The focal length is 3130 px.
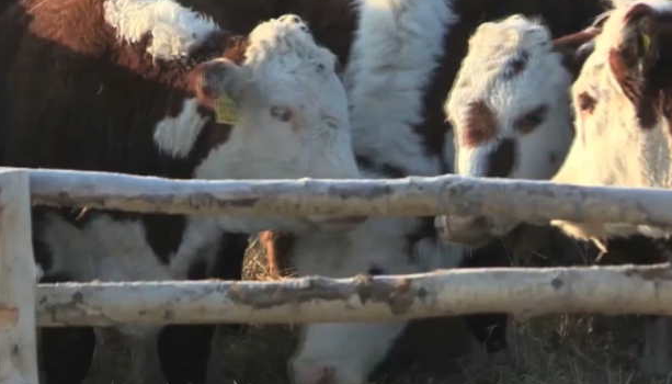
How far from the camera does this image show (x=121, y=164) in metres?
11.2

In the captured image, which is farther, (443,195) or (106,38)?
(106,38)

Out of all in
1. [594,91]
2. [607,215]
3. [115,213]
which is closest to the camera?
[607,215]

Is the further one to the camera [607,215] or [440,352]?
[440,352]

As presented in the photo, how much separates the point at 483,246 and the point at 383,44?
1043 millimetres

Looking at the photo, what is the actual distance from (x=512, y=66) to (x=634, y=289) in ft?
13.6

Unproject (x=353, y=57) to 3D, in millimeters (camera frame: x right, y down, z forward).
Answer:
(68, -523, 12215)

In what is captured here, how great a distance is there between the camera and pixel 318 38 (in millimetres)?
12747

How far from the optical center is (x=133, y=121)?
438 inches

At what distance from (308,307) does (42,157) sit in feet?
14.2

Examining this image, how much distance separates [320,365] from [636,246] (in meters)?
1.25

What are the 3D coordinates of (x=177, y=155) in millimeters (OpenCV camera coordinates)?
(-555, -128, 10943)

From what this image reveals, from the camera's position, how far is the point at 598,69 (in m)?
9.49

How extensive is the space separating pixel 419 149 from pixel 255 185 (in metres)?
4.65

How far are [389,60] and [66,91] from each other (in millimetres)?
1439

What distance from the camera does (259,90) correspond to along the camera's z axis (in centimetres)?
1063

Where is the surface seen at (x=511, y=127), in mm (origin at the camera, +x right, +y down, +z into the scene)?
(614, -224, 10962)

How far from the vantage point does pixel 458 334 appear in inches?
508

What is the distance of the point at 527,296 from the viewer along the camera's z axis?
273 inches

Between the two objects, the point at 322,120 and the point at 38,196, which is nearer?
the point at 38,196

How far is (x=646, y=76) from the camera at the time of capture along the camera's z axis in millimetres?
8802

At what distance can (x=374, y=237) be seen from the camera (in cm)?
1135

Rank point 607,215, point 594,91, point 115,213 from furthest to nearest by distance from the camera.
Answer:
point 115,213 > point 594,91 > point 607,215
